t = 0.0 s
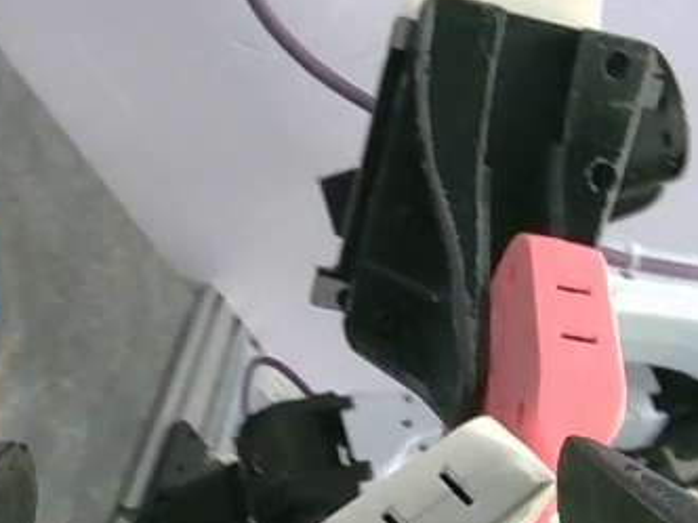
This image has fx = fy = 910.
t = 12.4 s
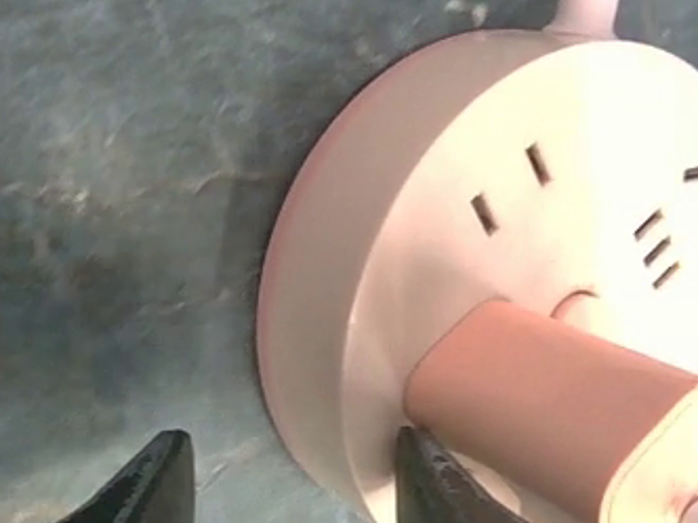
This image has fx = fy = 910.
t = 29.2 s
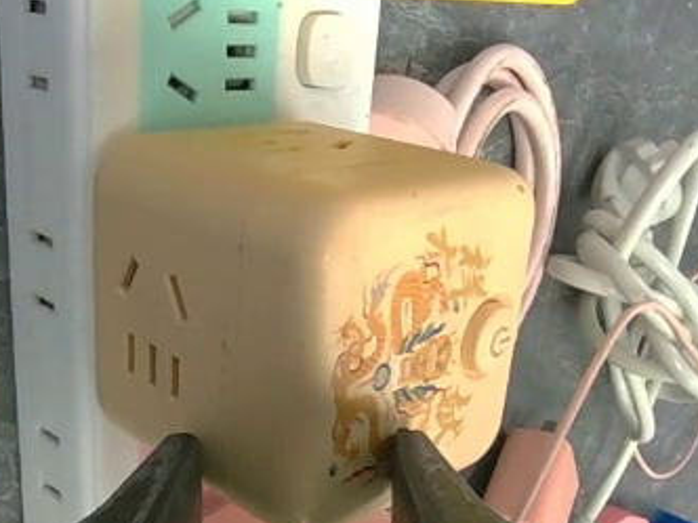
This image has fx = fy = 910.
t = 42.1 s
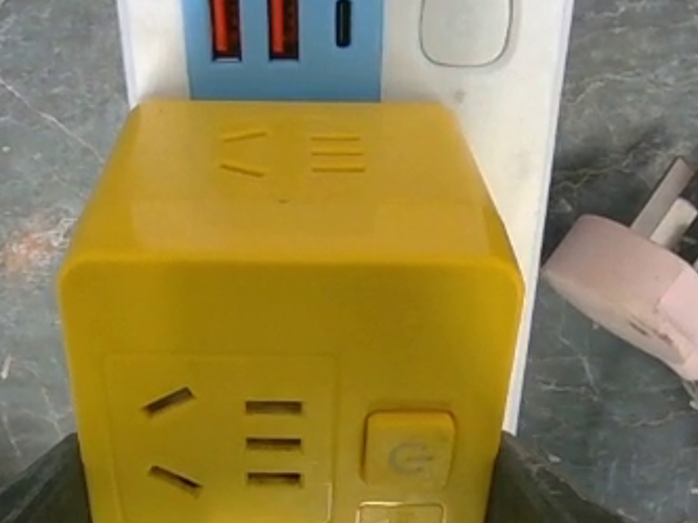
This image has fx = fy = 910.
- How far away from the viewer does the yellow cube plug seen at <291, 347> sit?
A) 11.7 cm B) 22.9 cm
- A)
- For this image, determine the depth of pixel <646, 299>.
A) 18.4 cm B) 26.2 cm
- A)
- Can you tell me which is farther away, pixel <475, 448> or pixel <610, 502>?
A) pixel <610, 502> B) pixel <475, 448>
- A)
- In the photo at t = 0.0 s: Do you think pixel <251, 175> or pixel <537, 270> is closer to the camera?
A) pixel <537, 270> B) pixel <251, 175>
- A)
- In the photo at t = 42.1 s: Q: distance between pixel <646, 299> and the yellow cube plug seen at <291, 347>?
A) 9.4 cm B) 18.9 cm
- A)
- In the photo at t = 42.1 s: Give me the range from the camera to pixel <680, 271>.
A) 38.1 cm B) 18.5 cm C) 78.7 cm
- B)
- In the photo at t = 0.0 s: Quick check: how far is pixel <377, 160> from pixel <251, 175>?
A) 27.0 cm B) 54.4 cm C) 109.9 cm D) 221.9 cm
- B)
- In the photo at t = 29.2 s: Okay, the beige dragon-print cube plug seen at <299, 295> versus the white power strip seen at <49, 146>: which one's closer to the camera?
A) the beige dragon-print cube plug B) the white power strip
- A)
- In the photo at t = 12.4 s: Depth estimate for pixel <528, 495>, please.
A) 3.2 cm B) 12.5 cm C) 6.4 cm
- B)
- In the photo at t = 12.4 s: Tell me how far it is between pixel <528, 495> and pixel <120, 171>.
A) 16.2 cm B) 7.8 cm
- B)
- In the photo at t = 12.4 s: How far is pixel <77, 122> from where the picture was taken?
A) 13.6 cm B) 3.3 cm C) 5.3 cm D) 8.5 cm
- A)
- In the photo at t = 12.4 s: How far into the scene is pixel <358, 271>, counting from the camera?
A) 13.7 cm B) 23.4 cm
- A)
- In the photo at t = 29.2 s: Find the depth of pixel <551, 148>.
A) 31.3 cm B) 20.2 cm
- A)
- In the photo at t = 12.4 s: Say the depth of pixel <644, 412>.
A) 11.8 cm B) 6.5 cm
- A)
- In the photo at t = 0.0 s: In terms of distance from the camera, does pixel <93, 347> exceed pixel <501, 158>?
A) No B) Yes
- B)
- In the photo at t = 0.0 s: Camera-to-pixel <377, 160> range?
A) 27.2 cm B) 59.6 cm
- A)
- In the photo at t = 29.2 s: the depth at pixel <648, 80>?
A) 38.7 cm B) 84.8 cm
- A)
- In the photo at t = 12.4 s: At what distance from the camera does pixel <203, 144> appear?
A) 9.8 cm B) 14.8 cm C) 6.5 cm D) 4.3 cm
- B)
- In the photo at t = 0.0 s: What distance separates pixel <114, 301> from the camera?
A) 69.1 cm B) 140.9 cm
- A)
